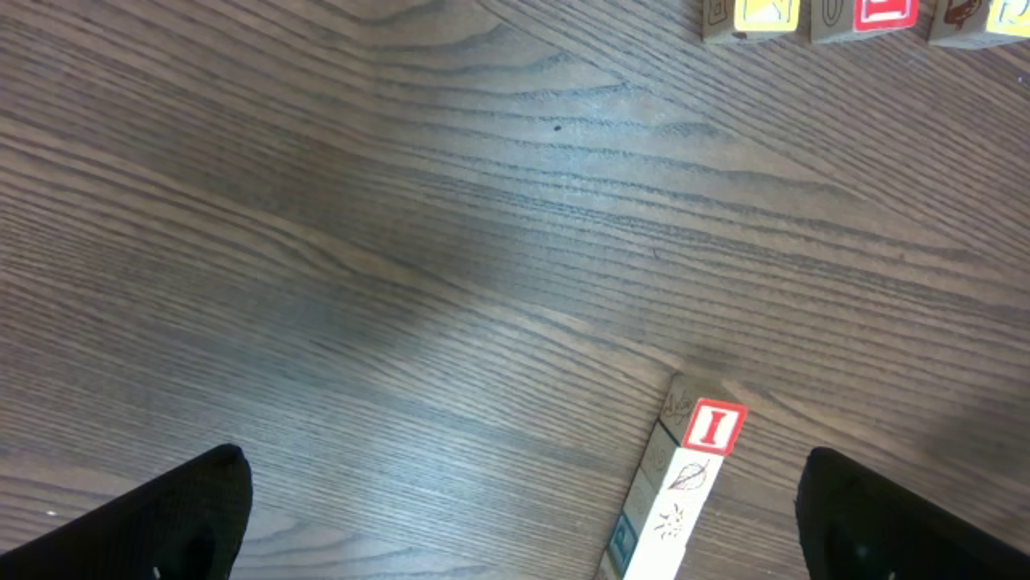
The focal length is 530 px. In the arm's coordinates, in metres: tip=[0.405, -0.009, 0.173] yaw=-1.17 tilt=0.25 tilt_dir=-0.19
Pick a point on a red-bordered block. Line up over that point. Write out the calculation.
Red-bordered block: at (716, 419)
Where the gripper would land: (465, 272)
Error right in the picture: about 0.130 m
Error up in the picture: about -0.076 m
Picture right, in the arm's axes = (cos(yaw), sin(yaw)) = (cos(-1.17), sin(-1.17)) = (0.390, -0.921)
Picture up, in the arm's axes = (-sin(yaw), cos(yaw)) = (0.921, 0.390)
Move = error right * picture right + error up * picture up = 0.130 * (0.390, -0.921) + (-0.076) * (0.921, 0.390) = (-0.019, -0.149) m
New position = tip + move = (0.405, -0.009) + (-0.019, -0.149) = (0.386, -0.158) m
Length of the move = sqrt((-0.019)^2 + (-0.149)^2) = 0.150 m
Lined up before moving (within 0.02 m)? 0.150 >= 0.02, so no
